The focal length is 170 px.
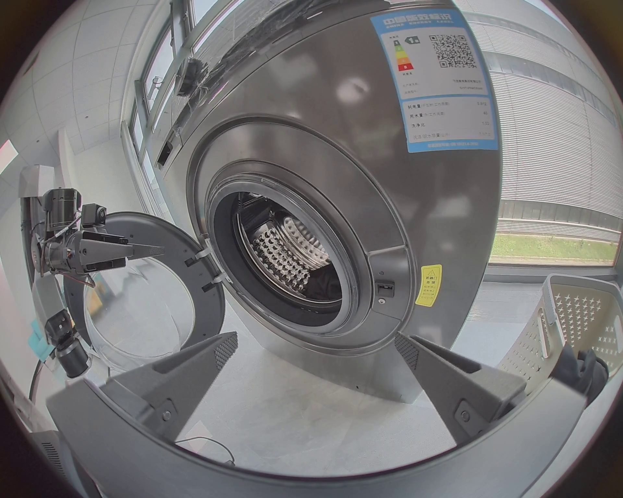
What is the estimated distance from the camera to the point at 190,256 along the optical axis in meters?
0.333

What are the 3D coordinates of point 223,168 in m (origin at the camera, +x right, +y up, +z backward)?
(-0.124, 0.113, -0.207)

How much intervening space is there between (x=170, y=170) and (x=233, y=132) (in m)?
0.246

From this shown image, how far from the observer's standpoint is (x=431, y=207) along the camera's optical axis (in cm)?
11.0

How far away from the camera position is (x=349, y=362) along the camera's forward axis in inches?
12.24

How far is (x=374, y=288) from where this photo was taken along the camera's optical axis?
7.30 inches

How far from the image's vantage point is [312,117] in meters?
0.117

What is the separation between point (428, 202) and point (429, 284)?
0.081 meters

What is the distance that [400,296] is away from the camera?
168 millimetres

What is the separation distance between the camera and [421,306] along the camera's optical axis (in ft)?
0.518

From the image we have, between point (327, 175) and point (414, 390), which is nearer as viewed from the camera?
point (327, 175)

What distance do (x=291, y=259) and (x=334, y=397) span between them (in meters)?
0.467

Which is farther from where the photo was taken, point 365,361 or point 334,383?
point 334,383

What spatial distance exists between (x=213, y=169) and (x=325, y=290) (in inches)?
14.81

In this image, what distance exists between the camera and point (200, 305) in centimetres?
36.2

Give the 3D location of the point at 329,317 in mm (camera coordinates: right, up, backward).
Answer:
(34, -130, -303)

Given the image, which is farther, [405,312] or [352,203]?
[405,312]
